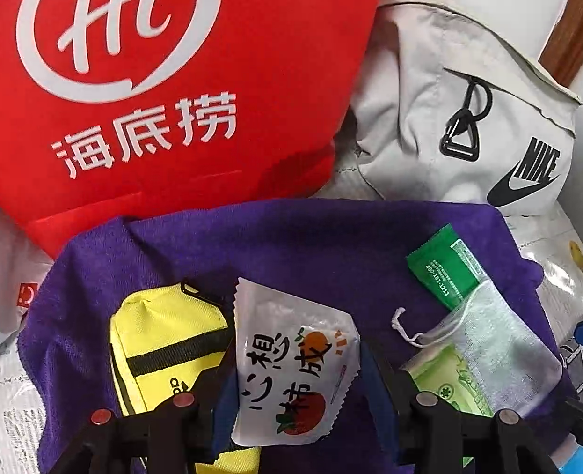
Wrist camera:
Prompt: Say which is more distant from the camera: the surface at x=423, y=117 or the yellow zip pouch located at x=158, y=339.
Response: surface at x=423, y=117

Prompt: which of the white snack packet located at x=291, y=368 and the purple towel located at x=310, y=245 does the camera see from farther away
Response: purple towel

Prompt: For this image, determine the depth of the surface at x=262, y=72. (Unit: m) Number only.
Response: 0.115

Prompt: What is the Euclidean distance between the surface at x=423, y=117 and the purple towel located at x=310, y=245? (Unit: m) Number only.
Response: 0.122

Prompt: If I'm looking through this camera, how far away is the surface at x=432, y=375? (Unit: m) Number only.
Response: 0.127

